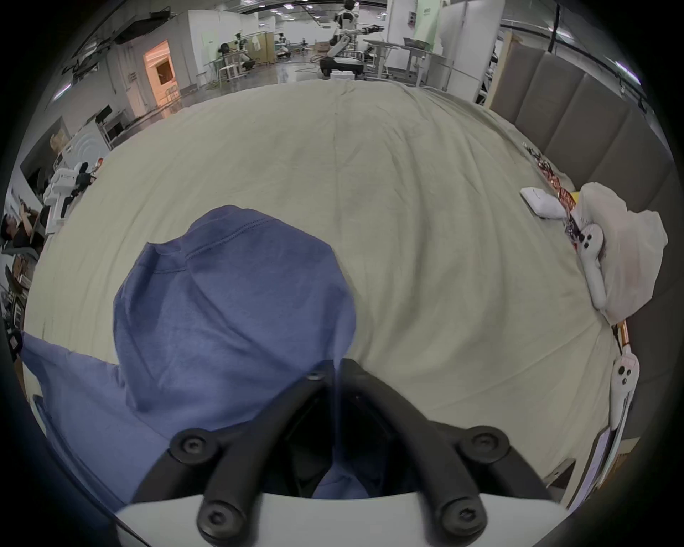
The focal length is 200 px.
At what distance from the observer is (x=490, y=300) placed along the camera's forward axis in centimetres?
12.7

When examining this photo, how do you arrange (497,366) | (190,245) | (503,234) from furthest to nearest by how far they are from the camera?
1. (503,234)
2. (190,245)
3. (497,366)

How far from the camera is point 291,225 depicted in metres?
0.150

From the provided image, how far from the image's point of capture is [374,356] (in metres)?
0.110

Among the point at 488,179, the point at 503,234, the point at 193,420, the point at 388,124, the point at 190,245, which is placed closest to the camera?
the point at 193,420

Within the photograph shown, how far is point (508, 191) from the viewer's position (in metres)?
0.190

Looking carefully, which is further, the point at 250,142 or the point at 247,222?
the point at 250,142

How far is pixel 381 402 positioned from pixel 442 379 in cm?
6.5

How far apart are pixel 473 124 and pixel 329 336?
495 mm

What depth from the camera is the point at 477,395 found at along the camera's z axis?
9.8 centimetres

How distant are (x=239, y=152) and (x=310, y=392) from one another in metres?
0.264

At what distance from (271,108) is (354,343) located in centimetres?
41.1

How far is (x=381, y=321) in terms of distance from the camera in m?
0.119

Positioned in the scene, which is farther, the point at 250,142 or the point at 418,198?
the point at 250,142

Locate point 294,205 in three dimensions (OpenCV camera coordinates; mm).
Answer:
(-39, -57, 159)

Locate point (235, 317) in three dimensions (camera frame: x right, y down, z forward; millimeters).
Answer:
(-68, 27, 117)

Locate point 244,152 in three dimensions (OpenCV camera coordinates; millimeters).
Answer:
(-120, -151, 202)

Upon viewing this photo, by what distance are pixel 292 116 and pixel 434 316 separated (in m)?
0.341

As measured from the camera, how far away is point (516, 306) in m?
0.125

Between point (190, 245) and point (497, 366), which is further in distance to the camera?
point (190, 245)

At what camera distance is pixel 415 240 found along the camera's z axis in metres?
0.147

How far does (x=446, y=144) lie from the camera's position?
0.226m

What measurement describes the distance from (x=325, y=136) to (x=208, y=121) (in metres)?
0.295
